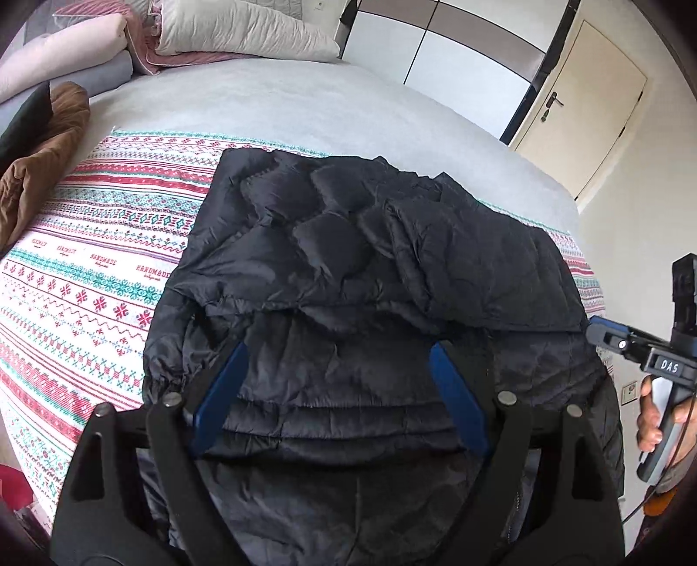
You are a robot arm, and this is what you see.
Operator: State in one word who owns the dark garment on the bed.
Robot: Unknown
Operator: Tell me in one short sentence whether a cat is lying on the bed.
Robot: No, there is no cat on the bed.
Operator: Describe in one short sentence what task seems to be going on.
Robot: Someone seems to be folding a black padded jacket on a bed using hand-held grippers.
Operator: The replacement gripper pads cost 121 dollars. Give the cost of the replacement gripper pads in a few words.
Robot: 121 dollars
Operator: At what distance from the camera does the black quilted puffer jacket at pixel (370, 279) appear?
Robot: approx. 21.4 cm
